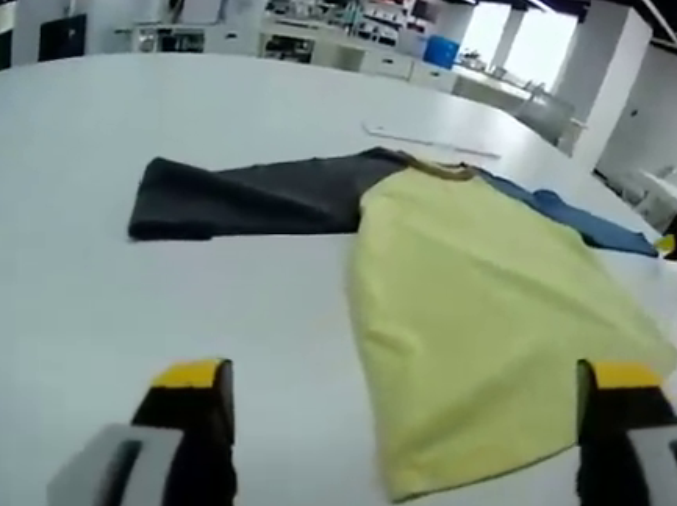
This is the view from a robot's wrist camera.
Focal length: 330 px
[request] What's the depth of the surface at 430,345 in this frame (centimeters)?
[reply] approximately 22.6 cm
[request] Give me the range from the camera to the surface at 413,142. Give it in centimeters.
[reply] approximately 55.3 cm
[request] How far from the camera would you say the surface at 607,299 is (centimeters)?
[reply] approximately 29.8 cm
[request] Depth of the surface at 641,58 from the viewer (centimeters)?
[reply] approximately 237.0 cm
